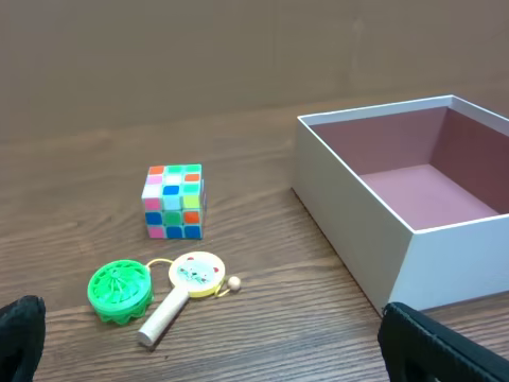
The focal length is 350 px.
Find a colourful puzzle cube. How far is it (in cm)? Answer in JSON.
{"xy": [174, 200], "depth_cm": 32.7}
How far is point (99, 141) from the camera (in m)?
0.560
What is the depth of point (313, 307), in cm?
28.2
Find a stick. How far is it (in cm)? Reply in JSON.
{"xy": [187, 281], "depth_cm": 29.8}
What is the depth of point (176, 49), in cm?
54.9
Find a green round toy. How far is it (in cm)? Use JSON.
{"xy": [120, 291], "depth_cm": 28.1}
